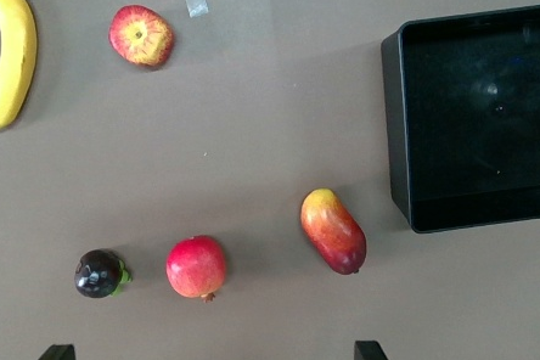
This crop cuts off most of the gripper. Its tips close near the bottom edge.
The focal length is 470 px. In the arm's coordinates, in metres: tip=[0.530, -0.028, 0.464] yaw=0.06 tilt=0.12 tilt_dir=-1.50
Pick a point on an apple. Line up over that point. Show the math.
Apple: at (144, 37)
Where the gripper would land: (239, 149)
Gap right in the picture ≈ -0.105 m
Gap up in the picture ≈ 0.143 m
Picture right, in the arm's axes = (cos(yaw), sin(yaw)) = (cos(0.06), sin(0.06)) = (0.998, 0.060)
Picture up, in the arm's axes = (-sin(yaw), cos(yaw)) = (-0.060, 0.998)
Move = gap right × picture right + gap up × picture up = -0.105 × (0.998, 0.060) + 0.143 × (-0.060, 0.998) = (-0.113, 0.136) m
Target = tip + move = (0.530, -0.028) + (-0.113, 0.136) = (0.417, 0.108) m
Length of the move = √((-0.113)² + 0.136²) = 0.177 m
Lined up before moving (within 0.02 m)? 0.177 ≥ 0.02, so no
